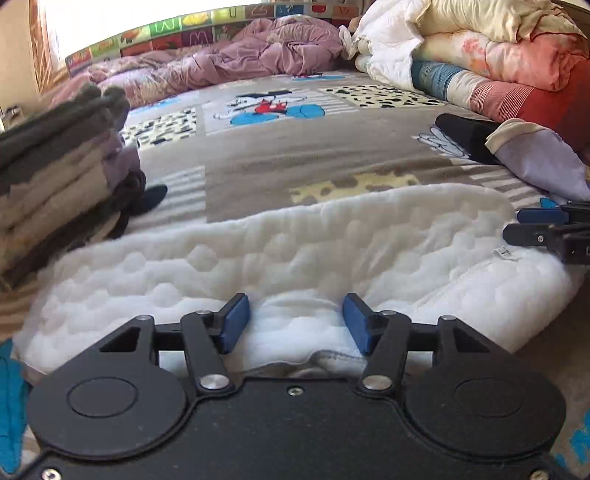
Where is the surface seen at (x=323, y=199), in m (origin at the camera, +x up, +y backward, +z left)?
(0.035, -0.250, -0.025)

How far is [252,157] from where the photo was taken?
324 millimetres

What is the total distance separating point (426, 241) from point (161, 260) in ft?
0.583

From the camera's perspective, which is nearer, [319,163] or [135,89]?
[319,163]

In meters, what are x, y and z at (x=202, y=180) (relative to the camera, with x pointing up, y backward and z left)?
(0.063, -0.287, 0.103)

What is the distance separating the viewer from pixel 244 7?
1042mm

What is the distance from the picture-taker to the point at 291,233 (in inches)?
6.73

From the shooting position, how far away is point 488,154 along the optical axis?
12.07 inches

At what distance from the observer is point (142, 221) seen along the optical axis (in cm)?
23.5

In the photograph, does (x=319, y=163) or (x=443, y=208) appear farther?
(x=319, y=163)

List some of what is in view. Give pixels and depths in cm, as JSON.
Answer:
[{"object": "cartoon-print blanket", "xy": [280, 155], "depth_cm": 32.3}, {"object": "white quilted garment", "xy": [295, 251], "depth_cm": 16.3}]

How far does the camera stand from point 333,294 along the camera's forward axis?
145 millimetres

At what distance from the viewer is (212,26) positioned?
3.520 ft

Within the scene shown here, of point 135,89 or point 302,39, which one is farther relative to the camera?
point 302,39

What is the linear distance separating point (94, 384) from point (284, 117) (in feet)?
1.638

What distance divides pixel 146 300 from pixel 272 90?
0.738 m

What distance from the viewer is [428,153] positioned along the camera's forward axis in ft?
1.071

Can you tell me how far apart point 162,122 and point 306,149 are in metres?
0.445
